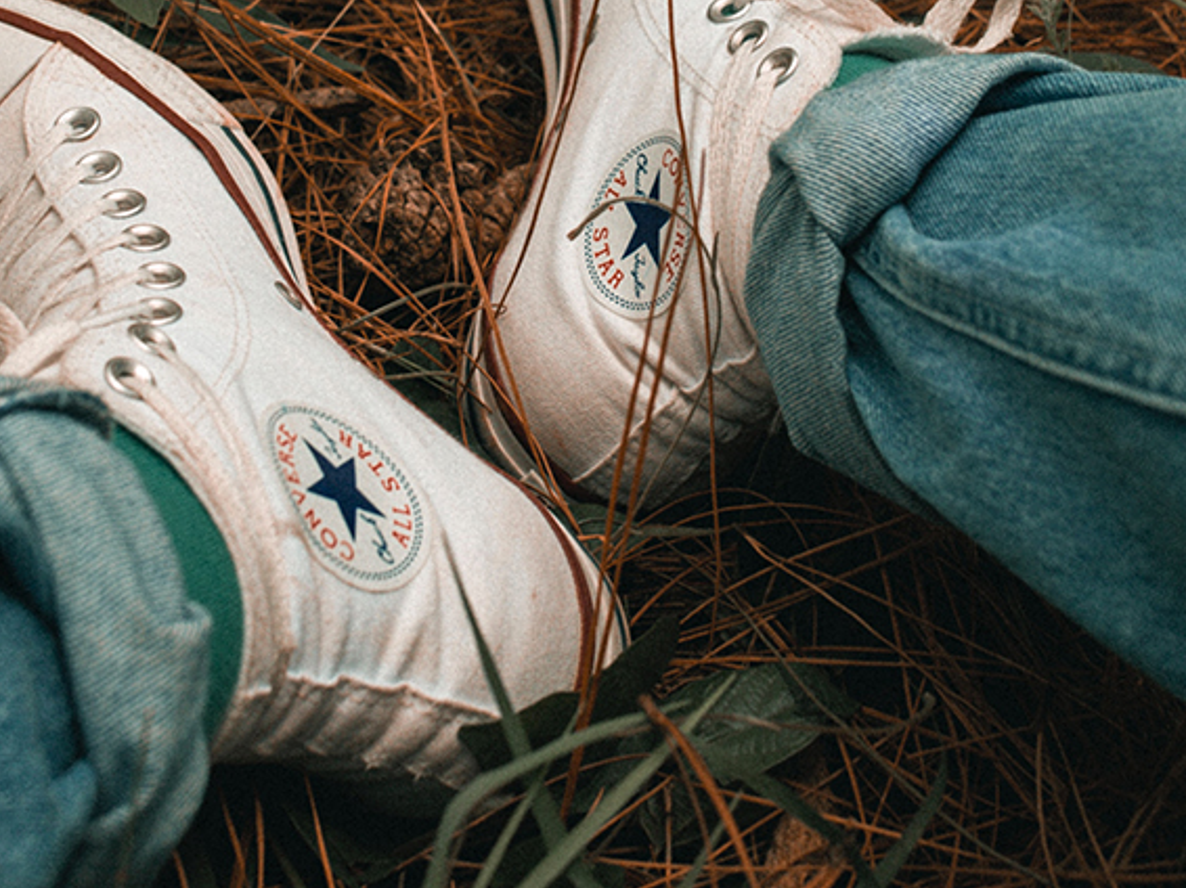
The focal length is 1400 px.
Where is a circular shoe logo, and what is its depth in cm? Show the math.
Pixel: (348, 499)
Edge pixels: (286, 407), (405, 581)
Apparent size = √((405 − 286)² + (581 − 407)²) = 211 px
Physical size ≈ 6.0 cm
Distance = focal length × physical size ÷ apparent size = 1400 × 6.0 ÷ 211 = 39.8 cm
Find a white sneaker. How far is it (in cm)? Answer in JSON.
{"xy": [669, 80], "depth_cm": 49.7}
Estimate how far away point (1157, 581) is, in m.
0.33
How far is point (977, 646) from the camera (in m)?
0.46
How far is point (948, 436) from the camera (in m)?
0.35
